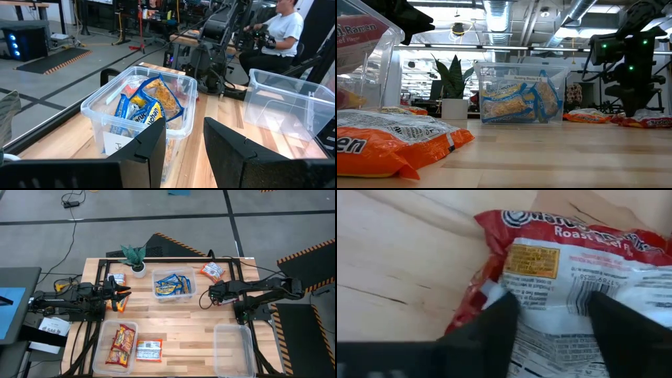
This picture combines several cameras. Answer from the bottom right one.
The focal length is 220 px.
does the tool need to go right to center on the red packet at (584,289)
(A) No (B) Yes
B
